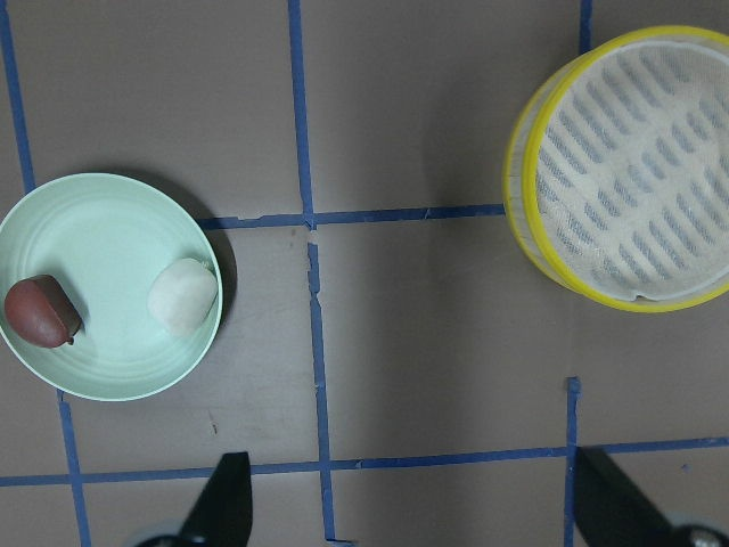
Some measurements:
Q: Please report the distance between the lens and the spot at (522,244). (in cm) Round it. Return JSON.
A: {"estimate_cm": 47}
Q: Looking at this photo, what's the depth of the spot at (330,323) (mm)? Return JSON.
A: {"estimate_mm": 492}
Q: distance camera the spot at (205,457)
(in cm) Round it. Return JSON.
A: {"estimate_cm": 51}
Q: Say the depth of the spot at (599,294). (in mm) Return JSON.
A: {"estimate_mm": 431}
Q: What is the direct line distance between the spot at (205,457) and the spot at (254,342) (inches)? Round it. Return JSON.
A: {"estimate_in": 5}
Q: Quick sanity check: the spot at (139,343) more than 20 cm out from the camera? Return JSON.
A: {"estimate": true}
